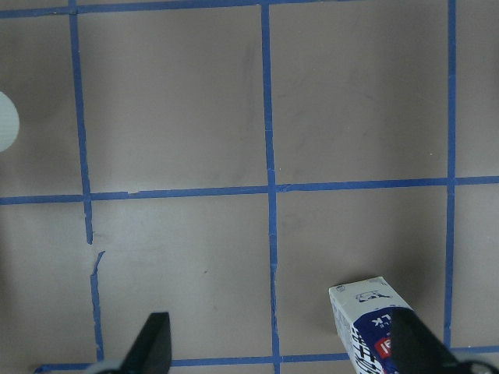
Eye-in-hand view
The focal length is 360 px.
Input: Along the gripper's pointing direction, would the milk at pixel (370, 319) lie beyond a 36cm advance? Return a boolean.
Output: False
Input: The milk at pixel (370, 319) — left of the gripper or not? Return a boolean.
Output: False
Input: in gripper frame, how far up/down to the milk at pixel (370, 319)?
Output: 10.3cm down
